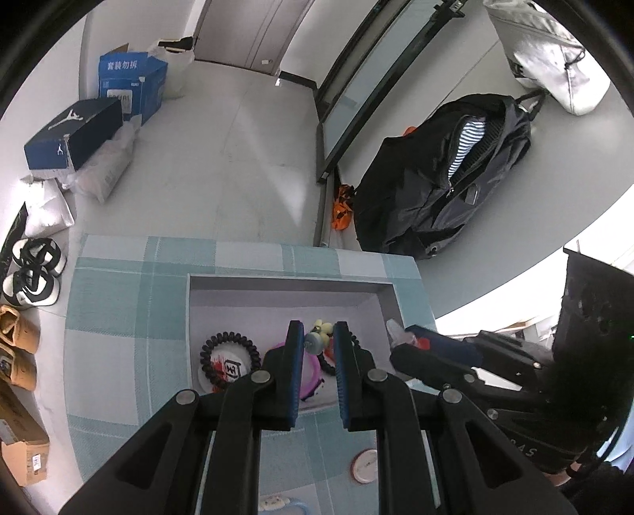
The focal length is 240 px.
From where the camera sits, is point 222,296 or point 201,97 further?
point 201,97

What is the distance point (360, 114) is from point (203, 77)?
1.320 meters

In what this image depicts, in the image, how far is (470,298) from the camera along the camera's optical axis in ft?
1.425

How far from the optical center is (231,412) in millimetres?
61

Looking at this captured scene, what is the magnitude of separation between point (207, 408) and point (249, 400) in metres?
0.017

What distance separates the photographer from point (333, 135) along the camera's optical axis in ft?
3.548

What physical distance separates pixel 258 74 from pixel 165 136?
1.301 m

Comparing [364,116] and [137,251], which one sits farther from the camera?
[364,116]

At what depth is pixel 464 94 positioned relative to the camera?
441mm

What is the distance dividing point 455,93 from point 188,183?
0.930 metres

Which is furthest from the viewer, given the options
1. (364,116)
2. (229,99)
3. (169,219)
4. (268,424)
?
(229,99)

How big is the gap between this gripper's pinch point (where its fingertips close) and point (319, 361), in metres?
0.105

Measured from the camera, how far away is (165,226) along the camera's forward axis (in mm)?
653

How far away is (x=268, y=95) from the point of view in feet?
4.515

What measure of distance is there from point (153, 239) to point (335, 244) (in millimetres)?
724

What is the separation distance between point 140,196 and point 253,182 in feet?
1.474

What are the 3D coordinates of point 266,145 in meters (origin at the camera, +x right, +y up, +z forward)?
(-0.247, 0.607, 1.064)

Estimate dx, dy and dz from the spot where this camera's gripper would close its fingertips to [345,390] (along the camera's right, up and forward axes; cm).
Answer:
(1.0, -0.6, -5.5)

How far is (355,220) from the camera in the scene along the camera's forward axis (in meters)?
0.608

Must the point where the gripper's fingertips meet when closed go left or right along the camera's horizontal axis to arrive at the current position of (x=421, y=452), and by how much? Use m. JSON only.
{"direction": "right", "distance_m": 0.027}

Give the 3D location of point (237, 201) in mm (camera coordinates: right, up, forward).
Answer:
(-288, 249, 829)

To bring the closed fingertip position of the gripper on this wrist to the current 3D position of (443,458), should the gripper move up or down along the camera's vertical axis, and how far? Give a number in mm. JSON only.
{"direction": "down", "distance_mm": 20}

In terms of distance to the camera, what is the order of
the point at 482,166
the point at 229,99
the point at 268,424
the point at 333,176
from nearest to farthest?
the point at 268,424, the point at 482,166, the point at 333,176, the point at 229,99

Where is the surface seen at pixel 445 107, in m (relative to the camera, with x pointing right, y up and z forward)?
(0.268, 0.340, 0.373)

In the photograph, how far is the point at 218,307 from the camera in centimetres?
20.3

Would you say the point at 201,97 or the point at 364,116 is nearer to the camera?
the point at 364,116

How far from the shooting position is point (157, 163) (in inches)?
28.91
